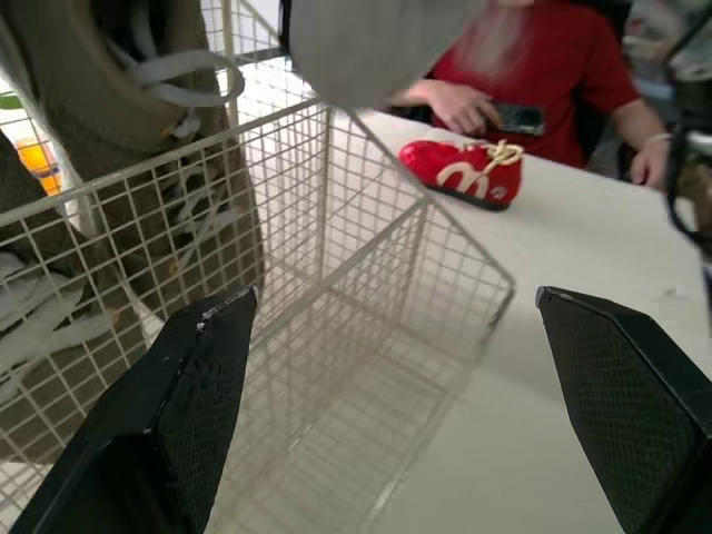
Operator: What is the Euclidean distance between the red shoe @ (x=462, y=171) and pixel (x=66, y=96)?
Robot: The distance is about 17 inches.
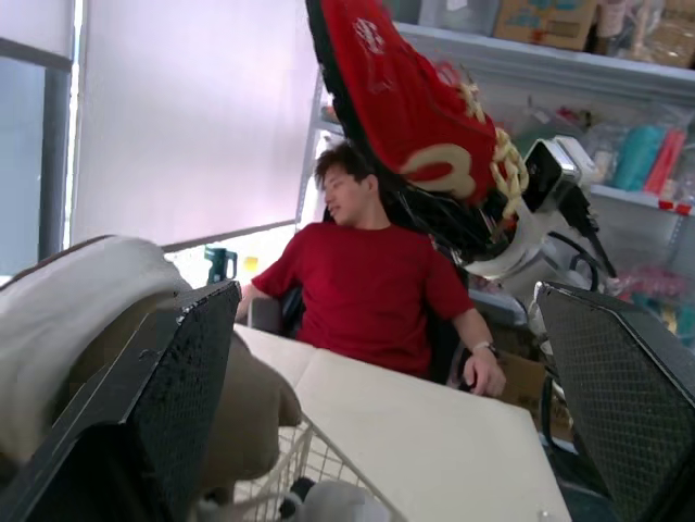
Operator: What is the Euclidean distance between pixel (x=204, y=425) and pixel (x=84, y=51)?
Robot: The distance is about 42 inches.
